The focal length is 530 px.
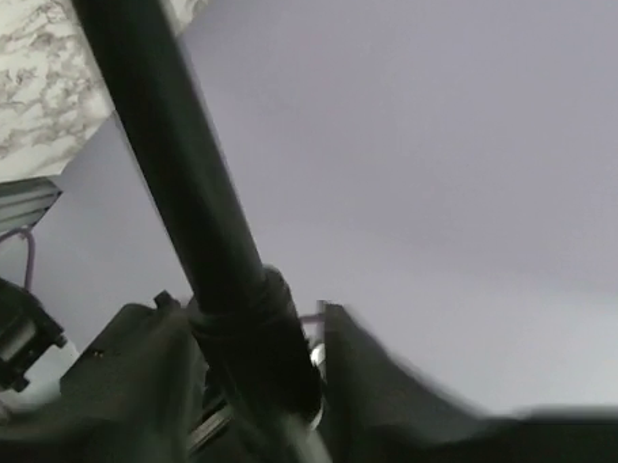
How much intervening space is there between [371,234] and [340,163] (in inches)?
4.32

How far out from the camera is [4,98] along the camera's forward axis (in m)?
0.403

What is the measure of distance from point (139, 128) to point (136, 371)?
0.040 m

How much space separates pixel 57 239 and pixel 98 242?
0.057 metres

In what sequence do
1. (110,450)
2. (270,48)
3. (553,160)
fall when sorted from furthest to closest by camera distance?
1. (553,160)
2. (270,48)
3. (110,450)

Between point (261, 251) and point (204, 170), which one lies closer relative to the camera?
point (204, 170)

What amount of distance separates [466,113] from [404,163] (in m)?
0.110

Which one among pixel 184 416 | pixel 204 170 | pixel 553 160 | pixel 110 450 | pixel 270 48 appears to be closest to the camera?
pixel 110 450

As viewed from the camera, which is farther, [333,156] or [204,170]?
[333,156]

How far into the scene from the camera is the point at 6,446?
0.147 ft

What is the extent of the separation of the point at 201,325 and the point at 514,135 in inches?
29.05

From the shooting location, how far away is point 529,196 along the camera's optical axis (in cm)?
77.2

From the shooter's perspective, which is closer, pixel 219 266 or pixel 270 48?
pixel 219 266

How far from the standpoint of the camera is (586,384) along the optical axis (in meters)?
0.821

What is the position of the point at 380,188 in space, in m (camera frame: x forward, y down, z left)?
(0.756, -0.061, -0.100)

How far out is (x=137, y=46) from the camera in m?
0.078

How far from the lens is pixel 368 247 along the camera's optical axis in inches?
30.18

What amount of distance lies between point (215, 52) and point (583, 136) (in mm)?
525

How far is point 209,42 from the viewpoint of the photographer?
701mm

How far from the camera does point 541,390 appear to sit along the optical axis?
0.817 m

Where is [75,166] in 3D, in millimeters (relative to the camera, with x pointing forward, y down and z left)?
(718, -90, 322)

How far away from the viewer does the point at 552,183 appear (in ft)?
2.532

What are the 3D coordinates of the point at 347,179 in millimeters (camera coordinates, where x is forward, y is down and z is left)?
(751, -72, -52)
